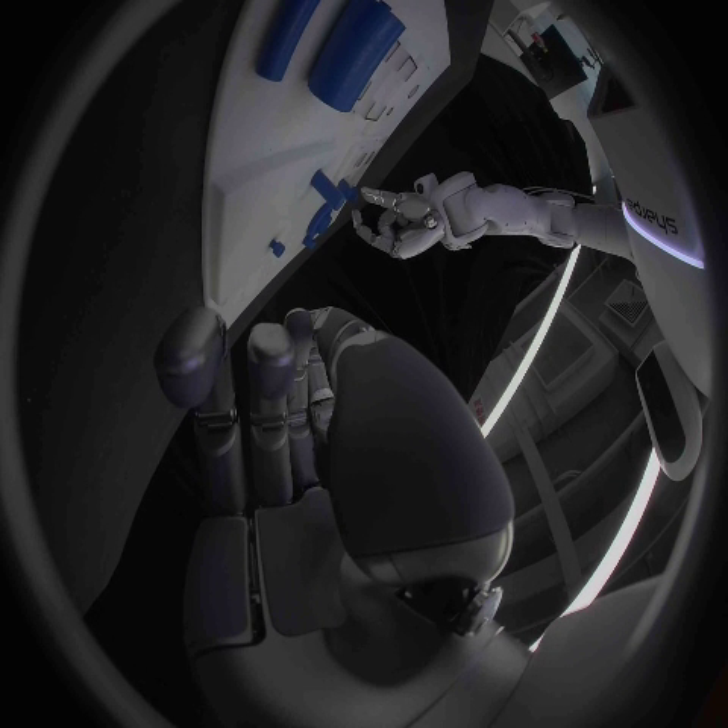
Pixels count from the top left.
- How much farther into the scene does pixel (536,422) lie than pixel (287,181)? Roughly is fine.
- Depth difference is 64 in.
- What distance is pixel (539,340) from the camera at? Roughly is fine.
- 58 in.
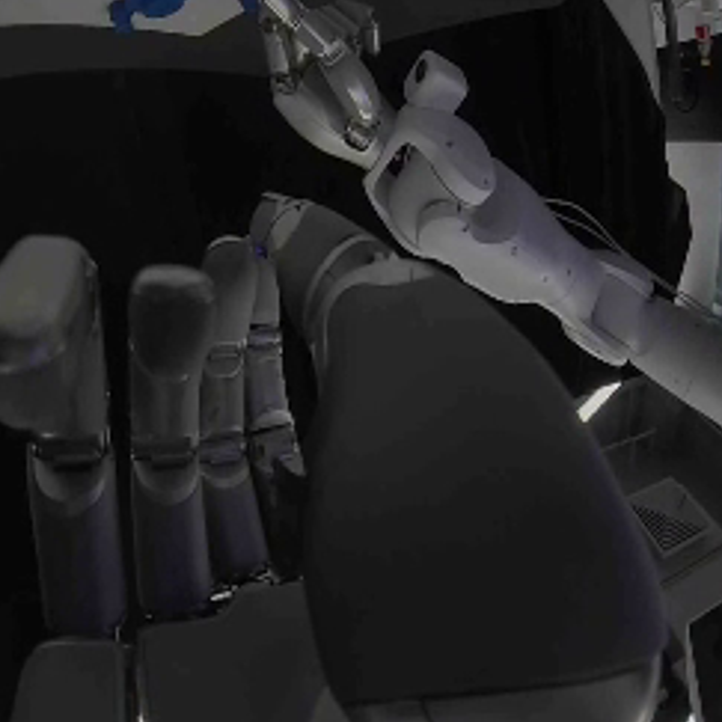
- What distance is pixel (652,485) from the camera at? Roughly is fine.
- 101 in.
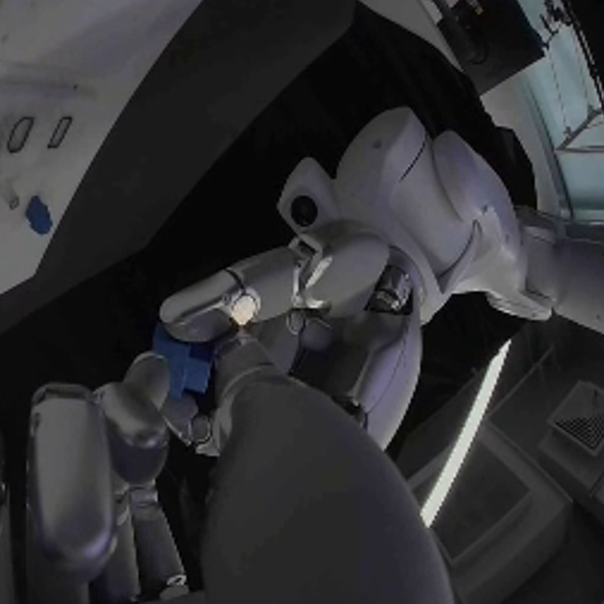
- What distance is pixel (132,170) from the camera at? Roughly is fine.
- 13 in.
